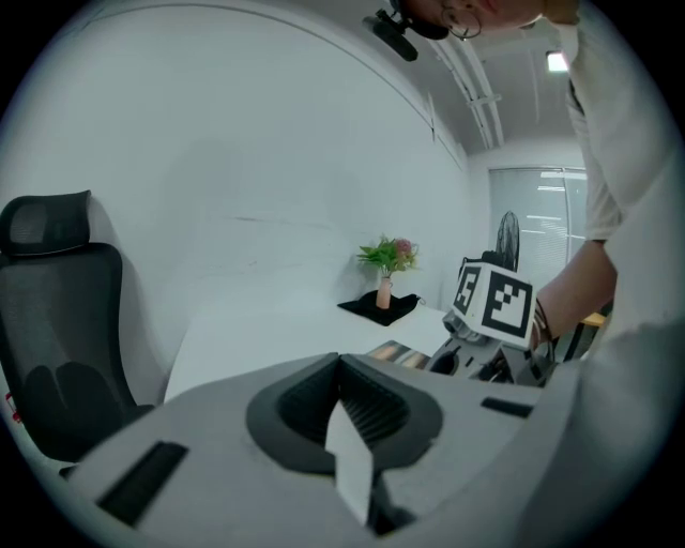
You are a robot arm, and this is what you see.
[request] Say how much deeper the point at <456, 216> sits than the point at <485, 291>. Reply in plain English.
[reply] Relative to the point at <485, 291>, the point at <456, 216> is further back by 137.7 cm.
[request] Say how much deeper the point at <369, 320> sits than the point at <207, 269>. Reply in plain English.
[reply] Relative to the point at <207, 269>, the point at <369, 320> is further back by 17.0 cm.
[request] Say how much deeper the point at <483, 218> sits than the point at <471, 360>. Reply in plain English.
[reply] Relative to the point at <471, 360>, the point at <483, 218> is further back by 166.4 cm.
